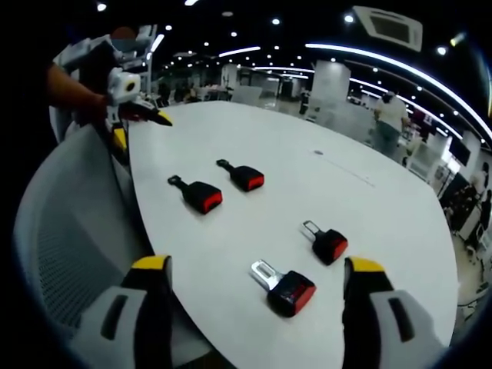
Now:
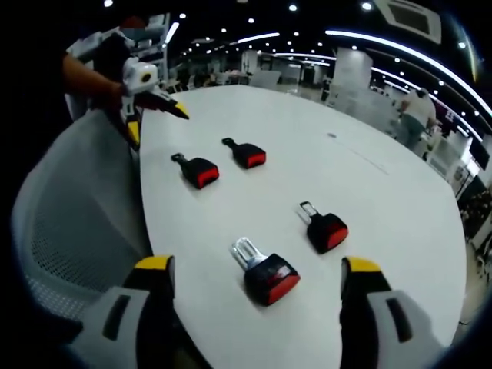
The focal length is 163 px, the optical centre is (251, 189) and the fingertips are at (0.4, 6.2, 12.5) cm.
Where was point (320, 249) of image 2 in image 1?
[327, 261]
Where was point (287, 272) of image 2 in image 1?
[306, 285]
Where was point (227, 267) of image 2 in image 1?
[247, 288]
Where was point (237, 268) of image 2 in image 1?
[258, 288]
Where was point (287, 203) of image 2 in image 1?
[289, 223]
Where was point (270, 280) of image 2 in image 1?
[293, 294]
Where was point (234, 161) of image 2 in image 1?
[233, 184]
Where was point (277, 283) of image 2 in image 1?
[299, 295]
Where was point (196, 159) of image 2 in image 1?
[196, 183]
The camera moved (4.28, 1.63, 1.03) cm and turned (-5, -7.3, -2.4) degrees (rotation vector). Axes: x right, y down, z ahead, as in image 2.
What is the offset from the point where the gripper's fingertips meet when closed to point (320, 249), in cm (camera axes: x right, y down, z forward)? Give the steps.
In image 1: (327, 261)
Lens distortion: too large to triangulate
Depth ≈ 18.9 cm
Right of the camera ≈ 9.1 cm
Down from the camera ≈ 7.9 cm
From the fingertips = (right, down, depth) - fingertips = (9.1, 7.9, 18.9) - (0.4, 6.2, 12.5) = (8.7, 1.7, 6.4) cm
Between the fingers? no
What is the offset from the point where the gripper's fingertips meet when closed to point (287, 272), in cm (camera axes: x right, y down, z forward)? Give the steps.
In image 1: (306, 285)
Lens distortion: too large to triangulate
Depth ≈ 14.8 cm
Right of the camera ≈ 3.7 cm
Down from the camera ≈ 8.5 cm
From the fingertips = (right, down, depth) - fingertips = (3.7, 8.5, 14.8) - (0.4, 6.2, 12.5) = (3.3, 2.3, 2.3) cm
Between the fingers? no
